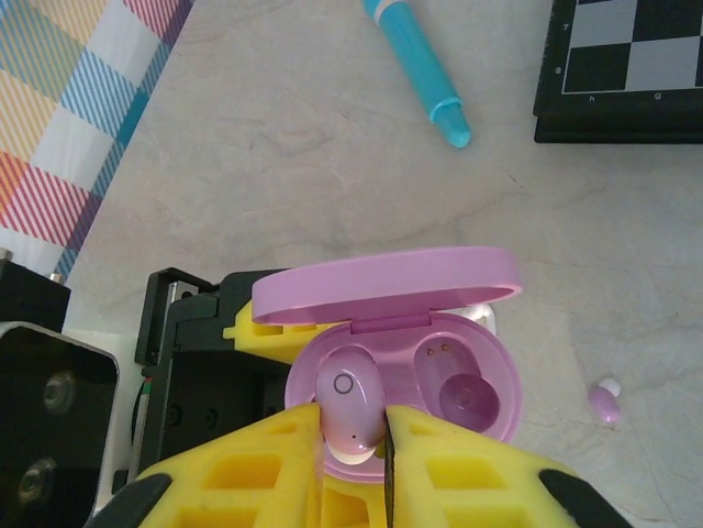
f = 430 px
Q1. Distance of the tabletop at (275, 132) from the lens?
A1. 49.0 cm

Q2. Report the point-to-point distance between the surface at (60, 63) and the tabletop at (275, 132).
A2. 32.0 cm

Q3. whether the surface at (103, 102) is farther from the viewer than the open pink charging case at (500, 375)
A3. yep

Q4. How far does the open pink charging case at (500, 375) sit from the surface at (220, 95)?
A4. 54.5 cm

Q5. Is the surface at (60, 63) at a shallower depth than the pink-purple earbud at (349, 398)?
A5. nope

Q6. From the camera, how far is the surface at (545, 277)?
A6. 32.9 cm

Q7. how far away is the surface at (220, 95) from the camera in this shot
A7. 54.9 cm

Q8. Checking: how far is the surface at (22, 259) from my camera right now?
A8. 57.0 cm

